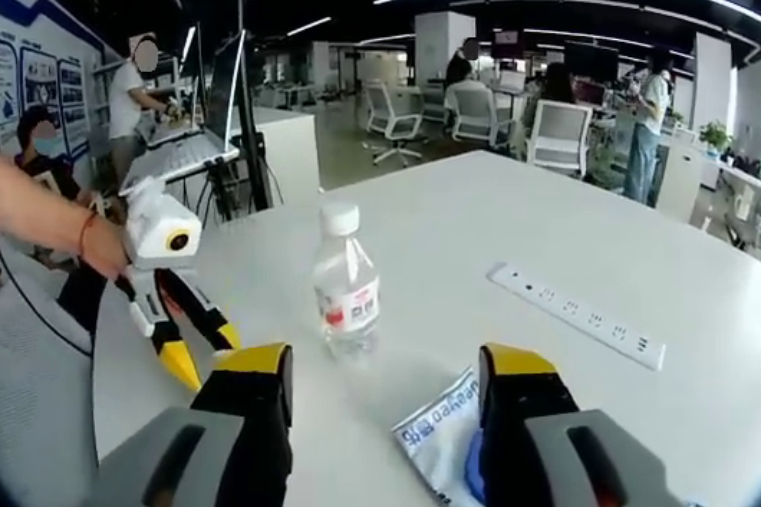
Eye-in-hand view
(1) Based on this photo, what's the distance between the white power strip located at column 585, row 318 and the bottle located at column 345, row 279 (cm)?
Solution: 32.6 centimeters.
(2) Can you estimate how wide the bottle actually is (cm)?
Solution: 5.7 centimeters.
